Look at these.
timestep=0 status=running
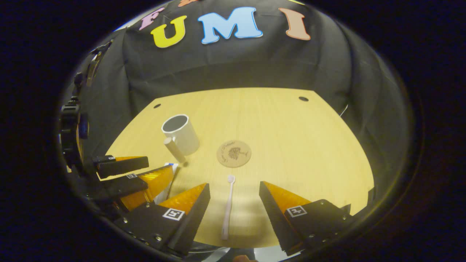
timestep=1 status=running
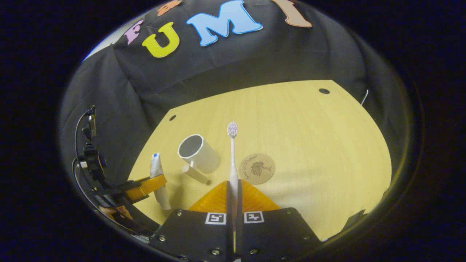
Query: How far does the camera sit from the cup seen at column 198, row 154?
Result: Roughly 0.22 metres
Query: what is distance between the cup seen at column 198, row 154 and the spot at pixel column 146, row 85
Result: Roughly 0.97 metres
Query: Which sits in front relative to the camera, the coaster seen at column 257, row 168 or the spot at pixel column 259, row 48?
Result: The coaster seen at column 257, row 168
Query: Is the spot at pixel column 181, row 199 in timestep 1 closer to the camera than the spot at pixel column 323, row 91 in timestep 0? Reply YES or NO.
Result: YES
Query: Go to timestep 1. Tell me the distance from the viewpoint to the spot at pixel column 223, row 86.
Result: Roughly 0.64 metres
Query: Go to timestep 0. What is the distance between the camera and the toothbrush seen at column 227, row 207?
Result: Roughly 0.17 metres
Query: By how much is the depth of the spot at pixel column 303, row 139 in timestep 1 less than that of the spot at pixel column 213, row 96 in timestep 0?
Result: 0.30 metres
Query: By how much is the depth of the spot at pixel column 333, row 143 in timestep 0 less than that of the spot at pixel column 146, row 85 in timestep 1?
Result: 0.45 metres
